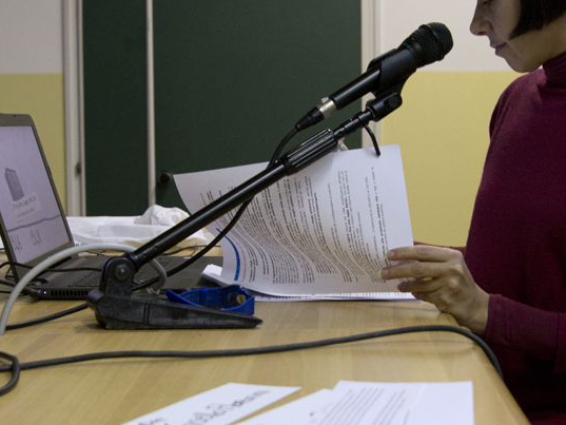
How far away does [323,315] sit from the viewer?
1.08 meters

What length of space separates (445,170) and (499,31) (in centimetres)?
221

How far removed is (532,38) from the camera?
1.14m

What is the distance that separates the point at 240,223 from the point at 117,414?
0.45 metres

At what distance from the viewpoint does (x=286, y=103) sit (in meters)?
3.41

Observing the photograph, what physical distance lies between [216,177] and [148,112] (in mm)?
2478

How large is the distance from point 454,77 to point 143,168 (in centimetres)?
134

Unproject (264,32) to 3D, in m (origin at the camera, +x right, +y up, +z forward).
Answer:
(-0.08, 0.75, 3.40)

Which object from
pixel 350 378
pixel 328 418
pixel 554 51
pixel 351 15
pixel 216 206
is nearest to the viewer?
pixel 328 418

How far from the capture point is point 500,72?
10.8ft

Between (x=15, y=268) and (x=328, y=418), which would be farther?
(x=15, y=268)

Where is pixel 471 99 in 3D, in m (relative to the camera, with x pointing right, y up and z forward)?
(0.77, 0.46, 3.31)

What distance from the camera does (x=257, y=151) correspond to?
11.3ft

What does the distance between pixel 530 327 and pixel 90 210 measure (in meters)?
2.77

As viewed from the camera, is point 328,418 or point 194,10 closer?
point 328,418

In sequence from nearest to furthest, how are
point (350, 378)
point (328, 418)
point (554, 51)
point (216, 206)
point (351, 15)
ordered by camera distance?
point (328, 418) < point (350, 378) < point (216, 206) < point (554, 51) < point (351, 15)

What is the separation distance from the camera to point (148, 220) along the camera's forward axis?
1957mm

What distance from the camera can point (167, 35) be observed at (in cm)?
343

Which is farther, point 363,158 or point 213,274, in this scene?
point 213,274

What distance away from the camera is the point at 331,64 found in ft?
11.1

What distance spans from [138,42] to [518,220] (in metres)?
2.61

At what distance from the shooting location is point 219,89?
135 inches

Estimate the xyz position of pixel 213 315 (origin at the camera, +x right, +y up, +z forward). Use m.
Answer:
(-0.09, -0.13, 1.01)
